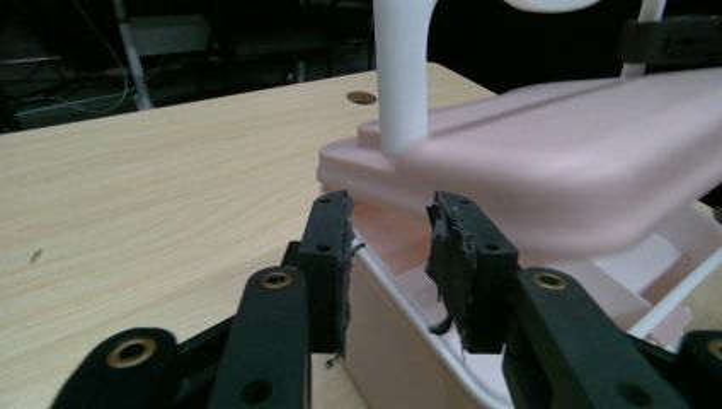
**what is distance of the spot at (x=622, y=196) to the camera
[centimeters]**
11.6 centimeters.

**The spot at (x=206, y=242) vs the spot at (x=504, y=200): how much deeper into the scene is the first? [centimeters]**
21.2 centimeters.

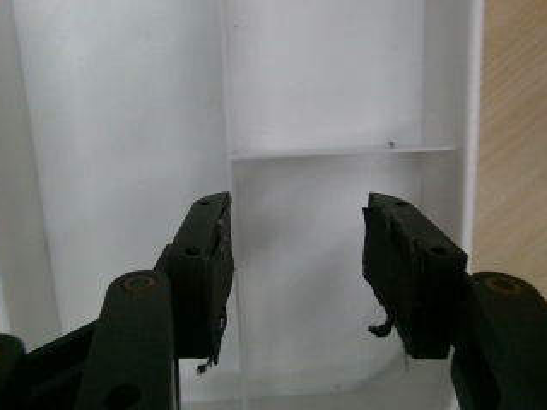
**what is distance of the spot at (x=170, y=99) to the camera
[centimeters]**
13.9 centimeters.

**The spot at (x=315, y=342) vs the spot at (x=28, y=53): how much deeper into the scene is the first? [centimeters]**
2.7 centimeters.

